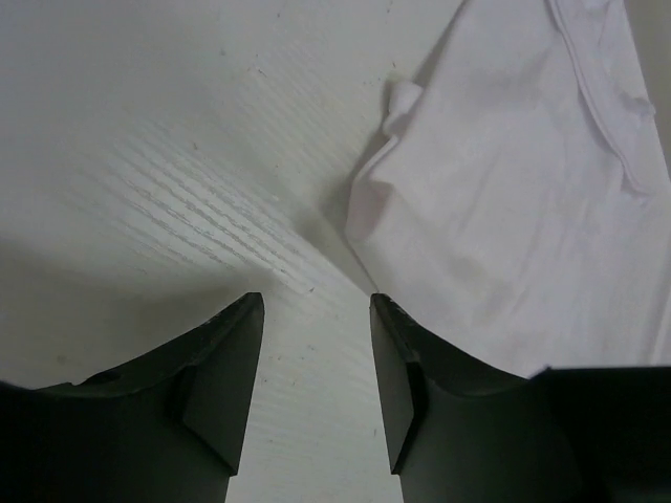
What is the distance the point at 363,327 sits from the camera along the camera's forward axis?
8.03 inches

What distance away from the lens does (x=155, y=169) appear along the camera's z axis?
136 millimetres

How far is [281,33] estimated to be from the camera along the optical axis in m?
0.16

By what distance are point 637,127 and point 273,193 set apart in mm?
453

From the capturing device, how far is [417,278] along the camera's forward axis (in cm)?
22.6

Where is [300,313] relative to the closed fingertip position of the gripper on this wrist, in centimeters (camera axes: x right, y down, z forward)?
(-0.7, 0.8, 2.9)

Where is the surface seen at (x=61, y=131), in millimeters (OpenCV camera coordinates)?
(-78, -37, 118)

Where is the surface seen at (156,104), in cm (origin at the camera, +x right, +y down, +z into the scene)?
(-5.6, -5.0, 13.3)

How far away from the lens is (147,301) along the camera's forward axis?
138 millimetres

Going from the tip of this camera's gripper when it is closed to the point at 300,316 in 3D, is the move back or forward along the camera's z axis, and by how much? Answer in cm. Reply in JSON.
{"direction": "forward", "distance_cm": 3.0}

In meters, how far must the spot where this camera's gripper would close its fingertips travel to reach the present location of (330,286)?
0.04

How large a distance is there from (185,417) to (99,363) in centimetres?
7.4

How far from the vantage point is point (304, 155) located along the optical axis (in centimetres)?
17.2

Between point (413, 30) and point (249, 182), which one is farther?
point (413, 30)

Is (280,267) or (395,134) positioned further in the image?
(395,134)

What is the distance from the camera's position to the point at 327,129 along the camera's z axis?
17.7 centimetres

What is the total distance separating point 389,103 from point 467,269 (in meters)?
0.12

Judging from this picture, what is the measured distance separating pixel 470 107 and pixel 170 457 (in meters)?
0.24

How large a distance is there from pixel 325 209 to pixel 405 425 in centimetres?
11.1

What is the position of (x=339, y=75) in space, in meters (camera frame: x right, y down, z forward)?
(0.005, -0.079, 0.178)

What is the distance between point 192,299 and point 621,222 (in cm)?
45.8

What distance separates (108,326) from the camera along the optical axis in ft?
0.43

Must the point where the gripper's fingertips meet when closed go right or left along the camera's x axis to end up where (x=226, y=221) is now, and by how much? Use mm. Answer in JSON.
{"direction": "left", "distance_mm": 33}

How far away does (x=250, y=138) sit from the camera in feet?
0.51

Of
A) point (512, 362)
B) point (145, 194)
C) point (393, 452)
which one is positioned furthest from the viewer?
point (512, 362)

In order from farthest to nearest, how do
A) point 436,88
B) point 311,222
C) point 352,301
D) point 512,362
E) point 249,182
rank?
point 512,362 → point 436,88 → point 352,301 → point 311,222 → point 249,182
